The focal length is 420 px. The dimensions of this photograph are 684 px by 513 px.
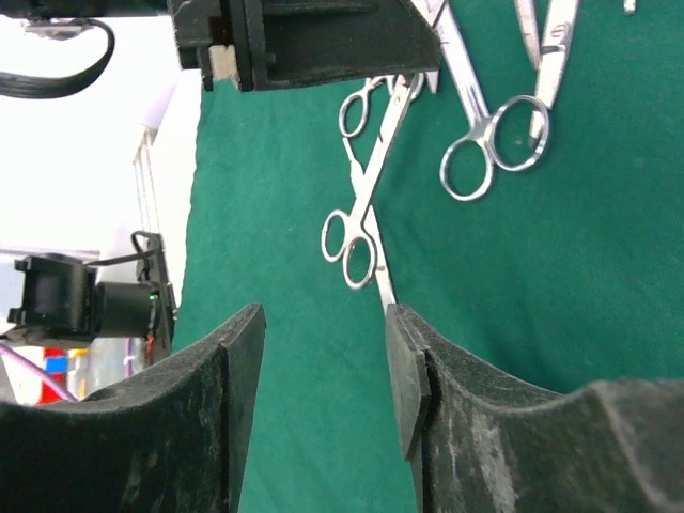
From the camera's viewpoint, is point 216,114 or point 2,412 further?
point 216,114

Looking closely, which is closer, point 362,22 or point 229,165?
point 362,22

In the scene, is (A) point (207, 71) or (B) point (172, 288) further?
(B) point (172, 288)

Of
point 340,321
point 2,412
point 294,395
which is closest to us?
point 2,412

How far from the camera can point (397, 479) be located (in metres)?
0.201

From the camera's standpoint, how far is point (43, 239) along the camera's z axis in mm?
718

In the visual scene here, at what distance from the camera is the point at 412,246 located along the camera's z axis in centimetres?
21.2

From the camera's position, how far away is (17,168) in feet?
1.970

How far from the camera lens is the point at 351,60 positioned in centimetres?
16.0

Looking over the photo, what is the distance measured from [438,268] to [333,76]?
97 millimetres

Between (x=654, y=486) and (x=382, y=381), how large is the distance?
0.631ft

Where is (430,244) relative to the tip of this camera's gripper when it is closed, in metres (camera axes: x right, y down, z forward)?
(0.048, -0.025, 0.054)

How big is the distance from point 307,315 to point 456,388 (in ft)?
0.659

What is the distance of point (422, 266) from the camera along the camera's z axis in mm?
205

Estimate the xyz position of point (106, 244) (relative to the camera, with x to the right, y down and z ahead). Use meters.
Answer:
(-0.423, -0.025, 0.743)

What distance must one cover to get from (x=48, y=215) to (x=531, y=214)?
0.761 m

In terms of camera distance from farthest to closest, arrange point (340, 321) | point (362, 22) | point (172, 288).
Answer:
point (172, 288) > point (340, 321) > point (362, 22)

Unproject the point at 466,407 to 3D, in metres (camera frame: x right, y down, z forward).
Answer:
(0.018, 0.022, 0.062)

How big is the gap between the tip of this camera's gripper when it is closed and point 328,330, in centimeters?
10.6

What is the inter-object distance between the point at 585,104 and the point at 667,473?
16.0 cm

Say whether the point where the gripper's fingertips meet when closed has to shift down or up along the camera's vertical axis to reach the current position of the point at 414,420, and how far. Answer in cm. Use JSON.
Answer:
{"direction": "down", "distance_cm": 1.9}

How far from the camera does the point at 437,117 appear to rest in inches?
8.22

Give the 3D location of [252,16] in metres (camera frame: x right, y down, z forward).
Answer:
(-0.028, -0.074, 0.128)

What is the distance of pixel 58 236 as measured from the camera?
724 mm

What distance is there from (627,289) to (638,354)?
0.070 feet

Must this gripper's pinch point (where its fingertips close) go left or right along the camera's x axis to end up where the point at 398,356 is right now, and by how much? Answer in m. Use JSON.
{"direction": "right", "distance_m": 0.022}

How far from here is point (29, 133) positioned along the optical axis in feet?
1.858
